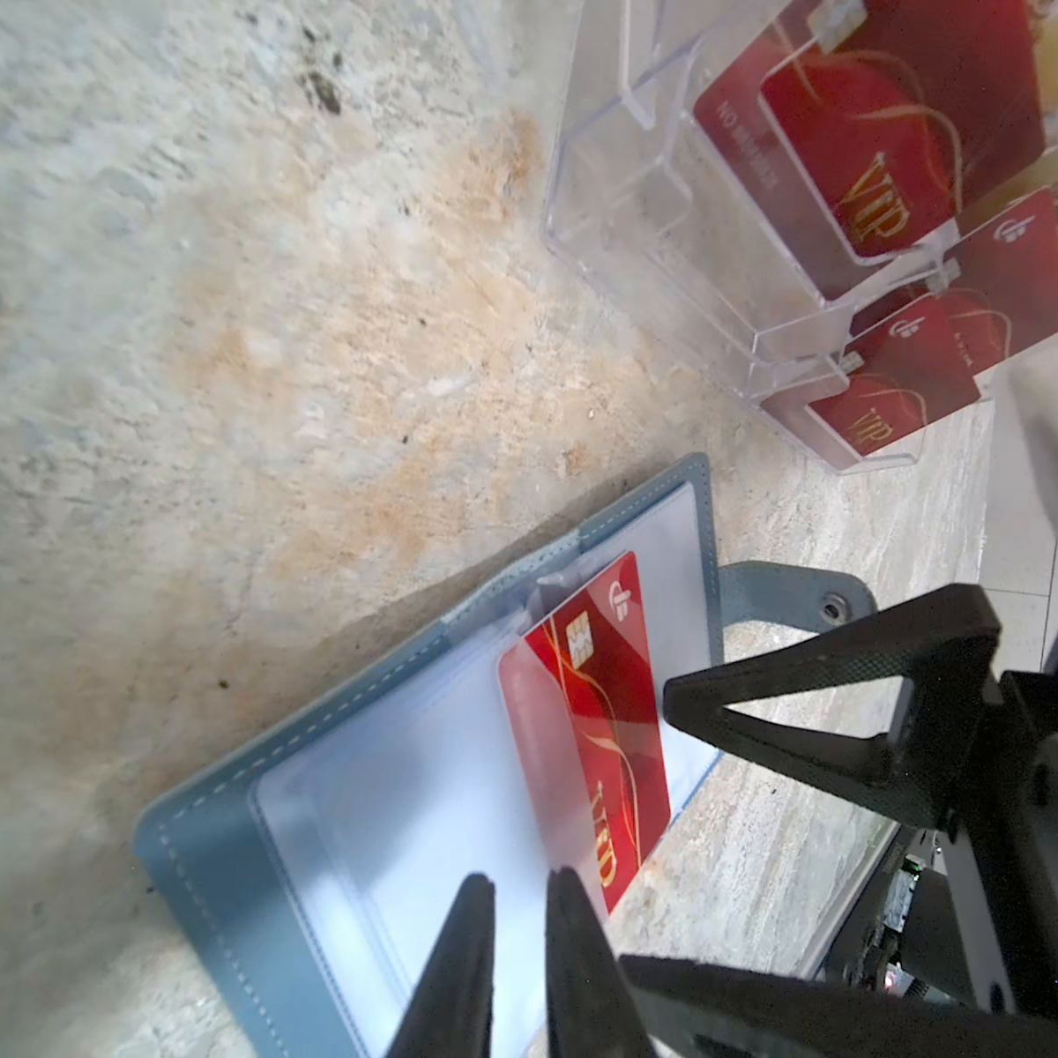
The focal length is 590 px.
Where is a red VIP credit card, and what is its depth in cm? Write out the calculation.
Location: (586, 644)
Edge pixels: (565, 602), (609, 910)
Span in pixels = √((609 - 565)² + (910 - 602)²) = 311 px
Actual span ≈ 8.3 cm
Distance from the camera = focal length × actual span / span in pixels = 590 × 8.3 / 311 = 15.7 cm
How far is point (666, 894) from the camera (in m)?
0.20
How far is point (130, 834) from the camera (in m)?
0.09
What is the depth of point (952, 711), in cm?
14.3
